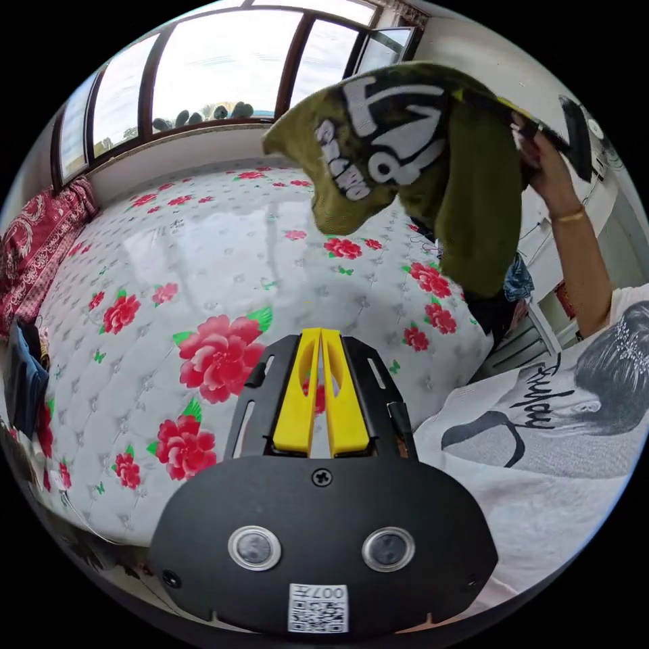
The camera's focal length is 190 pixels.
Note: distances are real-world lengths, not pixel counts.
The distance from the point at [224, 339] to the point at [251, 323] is 67 millimetres.
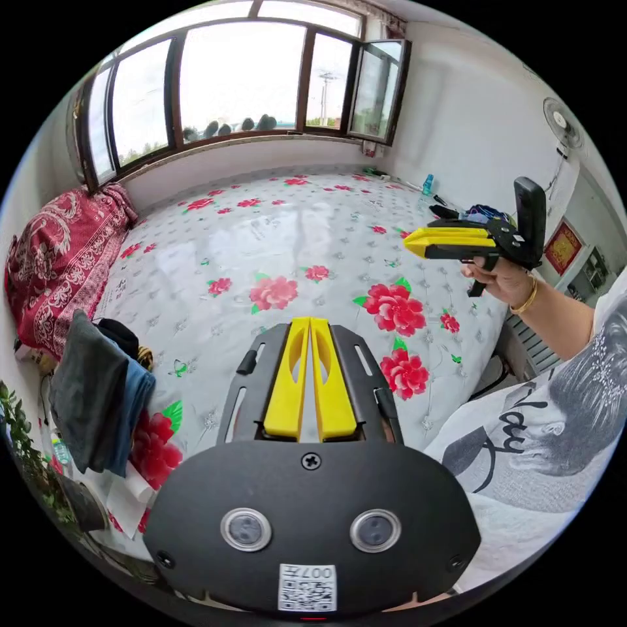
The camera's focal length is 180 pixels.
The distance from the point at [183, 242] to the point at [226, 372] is 662 millimetres.
